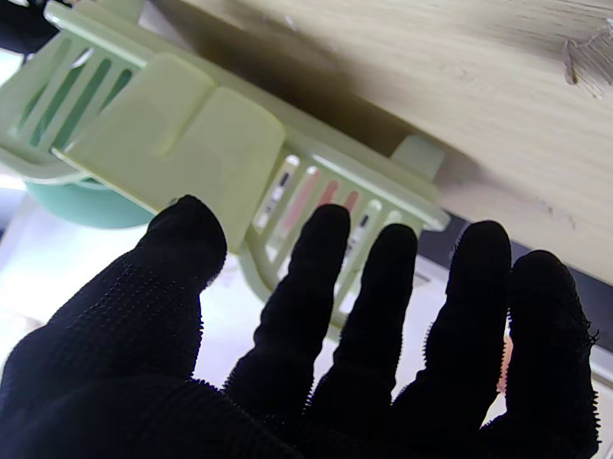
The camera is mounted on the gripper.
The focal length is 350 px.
Camera distance of pixel (400, 99)?
Answer:
around 26.1 centimeters
What's the range from the camera to pixel (593, 165)?
Answer:
around 19.7 centimeters
distance from pixel (479, 153) to pixel (533, 115)?
Answer:
around 9.2 centimeters
Pixel (403, 131): more than 23 centimeters from the lens or not? (yes/no)
Answer:
yes
Need the farther of pixel (533, 115) and pixel (588, 192) from the camera.
Answer:
pixel (588, 192)
Find the depth of pixel (85, 109).
Answer:
around 31.7 centimeters
Is pixel (479, 153) more distant from the camera than 20 centimeters? (yes/no)
Answer:
yes
